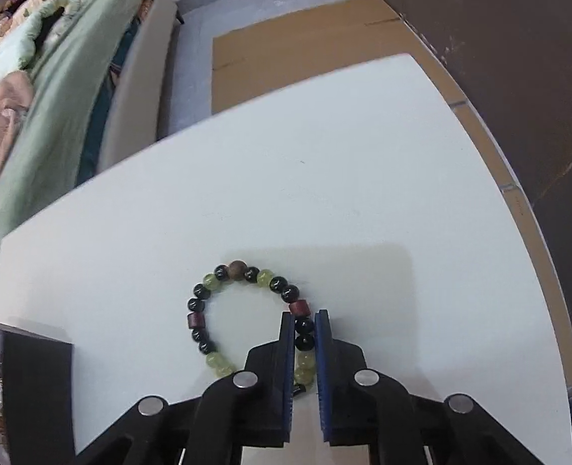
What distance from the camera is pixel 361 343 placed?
0.123 metres

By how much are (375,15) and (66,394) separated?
1232 mm

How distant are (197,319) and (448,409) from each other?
0.390 ft

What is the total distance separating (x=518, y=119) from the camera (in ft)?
1.561

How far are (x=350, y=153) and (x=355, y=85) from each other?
0.176ft

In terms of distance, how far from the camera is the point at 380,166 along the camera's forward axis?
15.0 centimetres

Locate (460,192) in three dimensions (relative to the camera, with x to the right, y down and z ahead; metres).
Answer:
(0.084, -0.020, 0.132)

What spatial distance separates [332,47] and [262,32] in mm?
320

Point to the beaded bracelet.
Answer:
(247,323)

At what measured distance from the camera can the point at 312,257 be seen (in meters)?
0.143

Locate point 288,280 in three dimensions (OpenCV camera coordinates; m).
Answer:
(0.001, 0.022, 0.143)

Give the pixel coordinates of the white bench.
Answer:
[353,177]

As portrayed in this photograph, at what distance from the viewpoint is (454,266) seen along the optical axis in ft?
0.399

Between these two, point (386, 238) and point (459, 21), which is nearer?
point (386, 238)

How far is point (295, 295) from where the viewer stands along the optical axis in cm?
13.5

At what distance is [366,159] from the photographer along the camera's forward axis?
0.153 m

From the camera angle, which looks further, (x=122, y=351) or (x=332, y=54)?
(x=332, y=54)

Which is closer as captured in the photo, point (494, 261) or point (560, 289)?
point (494, 261)

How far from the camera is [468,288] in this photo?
0.381 ft
